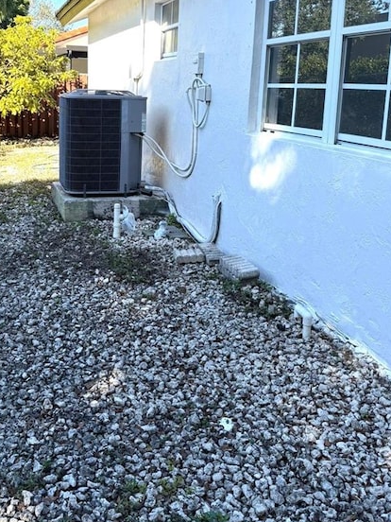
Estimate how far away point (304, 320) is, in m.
3.77
